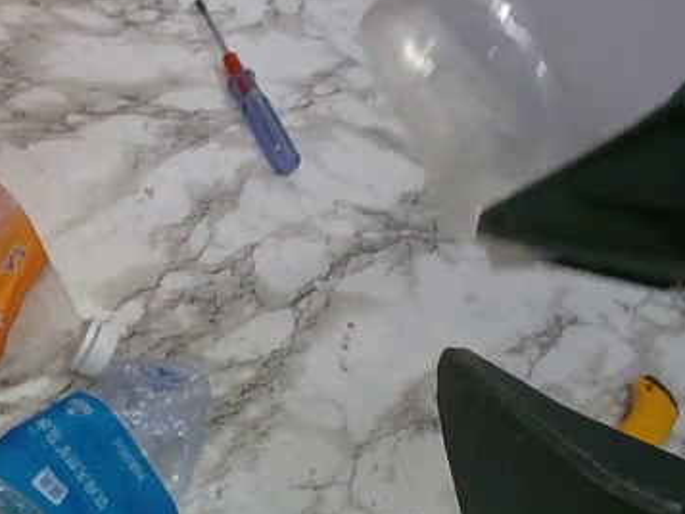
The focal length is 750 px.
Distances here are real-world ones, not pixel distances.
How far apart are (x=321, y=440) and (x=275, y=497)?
2.03 inches

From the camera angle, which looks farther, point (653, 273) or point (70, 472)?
point (70, 472)

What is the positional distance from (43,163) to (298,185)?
195mm

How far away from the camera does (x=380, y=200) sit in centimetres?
62.4

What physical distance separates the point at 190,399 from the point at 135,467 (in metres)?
0.045

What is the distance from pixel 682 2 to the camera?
730 mm

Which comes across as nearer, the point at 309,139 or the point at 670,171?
the point at 670,171

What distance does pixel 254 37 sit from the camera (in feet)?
2.233

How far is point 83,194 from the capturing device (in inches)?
18.89

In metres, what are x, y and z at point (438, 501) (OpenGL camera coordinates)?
(0.058, -0.152, -0.473)

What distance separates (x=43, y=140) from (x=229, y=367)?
201mm

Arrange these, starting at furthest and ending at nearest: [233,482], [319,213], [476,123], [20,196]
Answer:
[319,213] > [20,196] > [233,482] > [476,123]

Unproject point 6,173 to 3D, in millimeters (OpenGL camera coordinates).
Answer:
(-215, 54, -460)

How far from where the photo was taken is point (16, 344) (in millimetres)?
395

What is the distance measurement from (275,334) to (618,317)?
0.341m

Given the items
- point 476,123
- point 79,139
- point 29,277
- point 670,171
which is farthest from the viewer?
point 79,139

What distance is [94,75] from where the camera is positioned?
1.809 ft

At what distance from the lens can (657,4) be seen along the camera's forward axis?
2.441 ft

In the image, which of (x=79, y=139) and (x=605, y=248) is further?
(x=79, y=139)

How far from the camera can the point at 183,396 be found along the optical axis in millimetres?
377

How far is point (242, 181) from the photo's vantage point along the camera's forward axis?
0.560m

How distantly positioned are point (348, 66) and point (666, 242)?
0.483m

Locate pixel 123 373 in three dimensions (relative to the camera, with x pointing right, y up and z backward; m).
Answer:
(-0.114, -0.060, -0.379)
